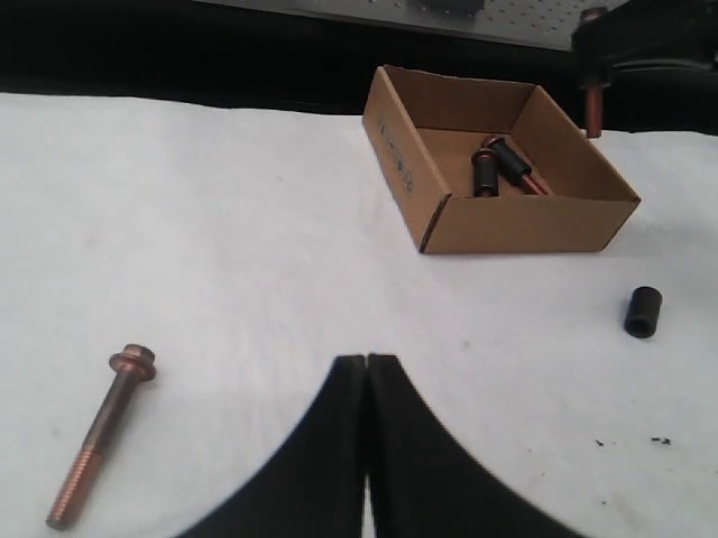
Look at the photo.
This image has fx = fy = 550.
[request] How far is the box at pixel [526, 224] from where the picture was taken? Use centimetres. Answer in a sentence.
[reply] The distance from the camera to the box at pixel [526, 224] is 36.9 cm.
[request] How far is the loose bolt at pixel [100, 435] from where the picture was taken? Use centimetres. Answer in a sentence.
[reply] The distance from the camera to the loose bolt at pixel [100, 435] is 22.7 cm.
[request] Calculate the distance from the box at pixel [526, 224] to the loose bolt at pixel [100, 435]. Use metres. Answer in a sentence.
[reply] distance from the box at pixel [526, 224] to the loose bolt at pixel [100, 435] is roughly 0.274 m
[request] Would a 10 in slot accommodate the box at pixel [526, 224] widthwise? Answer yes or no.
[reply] yes
